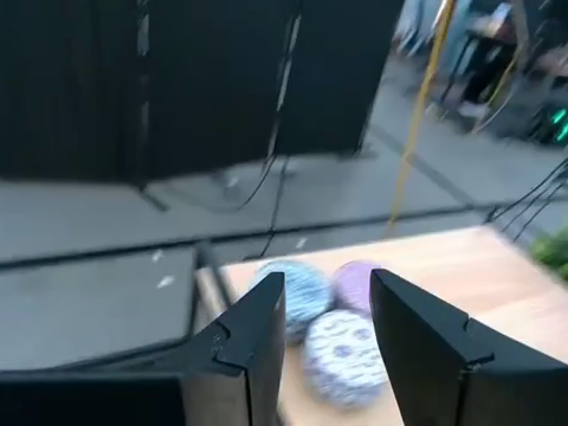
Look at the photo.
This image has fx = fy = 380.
[request] Between the tins at <328, 320> and the point at <181, 159>, which is at greater depth? Reply in plain English.
[reply] The point at <181, 159> is further.
[request] Need the farther of the point at <423, 206> and the point at <402, 66> from the camera. Reply in plain English.
[reply] Probably the point at <402, 66>.
[request] At what distance from the camera does the point at <388, 185> appear? Reply in plain English.
[reply] 273 cm.
